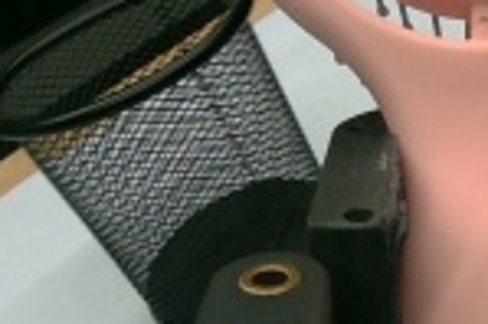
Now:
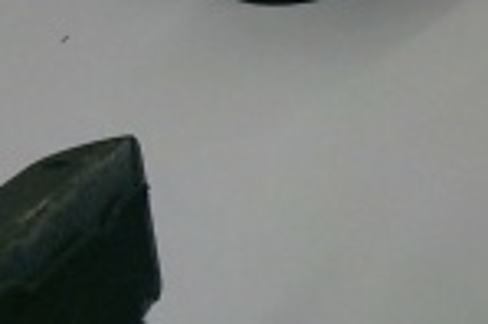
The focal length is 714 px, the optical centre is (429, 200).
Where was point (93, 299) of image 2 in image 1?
on the gripper
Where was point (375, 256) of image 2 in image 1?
out of view
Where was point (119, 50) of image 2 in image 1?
out of view
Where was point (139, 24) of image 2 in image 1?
out of view
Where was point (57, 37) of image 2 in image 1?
out of view
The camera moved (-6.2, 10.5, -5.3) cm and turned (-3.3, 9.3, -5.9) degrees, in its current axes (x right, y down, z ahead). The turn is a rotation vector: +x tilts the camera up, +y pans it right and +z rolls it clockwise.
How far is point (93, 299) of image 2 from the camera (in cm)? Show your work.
Same point in image 1: it moves with the camera, so can't triangulate
Depth ≈ 8.0 cm
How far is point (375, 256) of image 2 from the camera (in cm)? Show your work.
Same point in image 1: out of view, so can't triangulate
Depth ≈ 18.7 cm
